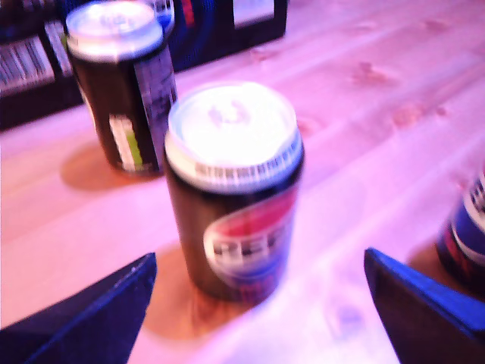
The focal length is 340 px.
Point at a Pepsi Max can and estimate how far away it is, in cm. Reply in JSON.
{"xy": [235, 155], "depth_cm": 13.0}
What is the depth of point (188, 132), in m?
0.14
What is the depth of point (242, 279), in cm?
17.9
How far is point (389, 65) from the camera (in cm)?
41.3
